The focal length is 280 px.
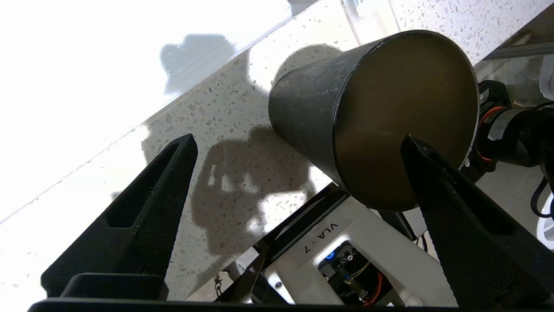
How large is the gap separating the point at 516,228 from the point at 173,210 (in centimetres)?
11.7

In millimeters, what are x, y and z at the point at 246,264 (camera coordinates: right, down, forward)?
(-50, 168, 455)

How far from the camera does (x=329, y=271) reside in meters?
0.476

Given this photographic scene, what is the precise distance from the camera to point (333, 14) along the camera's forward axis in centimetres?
21.6

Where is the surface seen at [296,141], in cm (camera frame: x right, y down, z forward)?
(1.1, -1.2, 16.1)

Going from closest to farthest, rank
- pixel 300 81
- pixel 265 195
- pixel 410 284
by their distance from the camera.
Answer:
pixel 300 81 → pixel 265 195 → pixel 410 284

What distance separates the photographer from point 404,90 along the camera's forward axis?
0.152m

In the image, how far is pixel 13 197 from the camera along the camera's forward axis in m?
0.174

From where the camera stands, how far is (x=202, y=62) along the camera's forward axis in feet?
0.663

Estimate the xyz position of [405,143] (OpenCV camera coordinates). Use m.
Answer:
(0.063, -0.009, 0.138)

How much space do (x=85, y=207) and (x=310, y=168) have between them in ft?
0.548

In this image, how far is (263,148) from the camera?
0.219 m

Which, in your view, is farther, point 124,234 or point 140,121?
point 140,121

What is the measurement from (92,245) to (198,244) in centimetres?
14.8

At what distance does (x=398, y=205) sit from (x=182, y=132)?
146 mm

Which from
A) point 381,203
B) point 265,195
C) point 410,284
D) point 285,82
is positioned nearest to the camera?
point 381,203

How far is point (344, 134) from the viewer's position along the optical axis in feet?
0.654

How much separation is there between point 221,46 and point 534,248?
20.2 centimetres

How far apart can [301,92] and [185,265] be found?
6.42 inches

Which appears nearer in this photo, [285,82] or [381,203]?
[381,203]

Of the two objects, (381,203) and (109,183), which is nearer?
(381,203)

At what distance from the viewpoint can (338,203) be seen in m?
0.450

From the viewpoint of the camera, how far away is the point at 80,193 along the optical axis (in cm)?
18.5
